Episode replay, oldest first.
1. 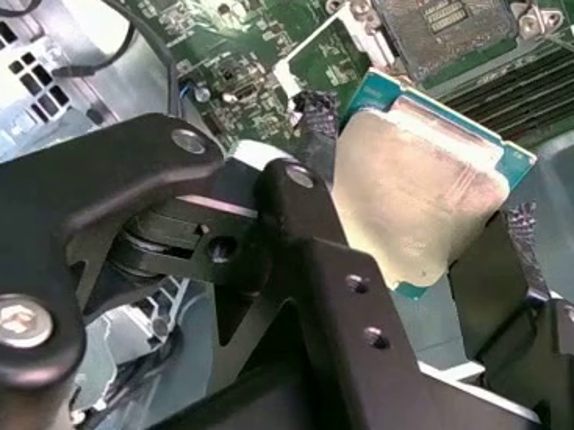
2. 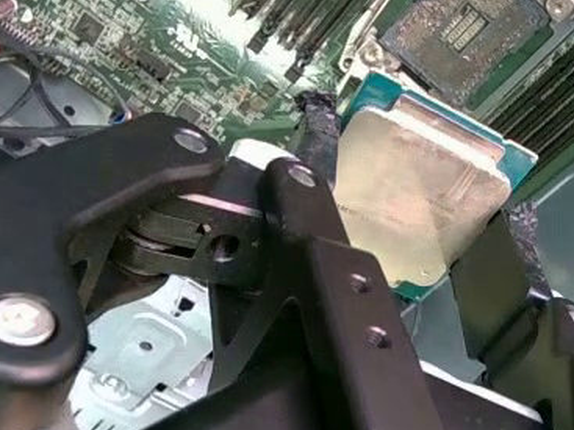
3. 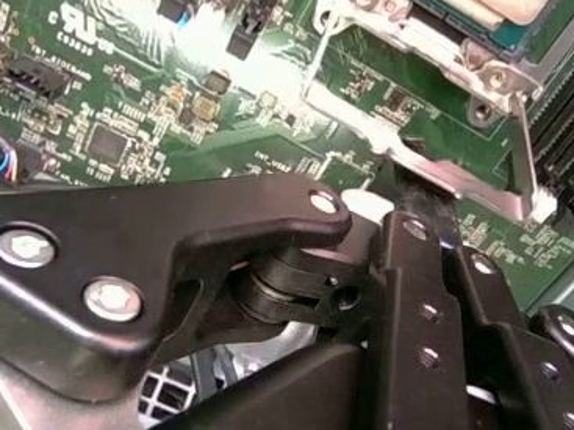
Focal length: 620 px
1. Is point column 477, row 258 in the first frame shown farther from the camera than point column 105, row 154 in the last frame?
no
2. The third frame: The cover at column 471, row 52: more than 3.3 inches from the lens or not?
yes
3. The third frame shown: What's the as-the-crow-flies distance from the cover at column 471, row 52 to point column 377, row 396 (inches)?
5 inches
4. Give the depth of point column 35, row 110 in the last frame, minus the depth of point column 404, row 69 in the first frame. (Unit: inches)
-4 inches
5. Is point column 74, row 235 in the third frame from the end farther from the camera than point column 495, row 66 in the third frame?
no
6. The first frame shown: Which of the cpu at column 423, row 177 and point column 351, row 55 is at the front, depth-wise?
the cpu at column 423, row 177
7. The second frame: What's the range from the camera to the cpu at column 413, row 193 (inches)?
6 inches
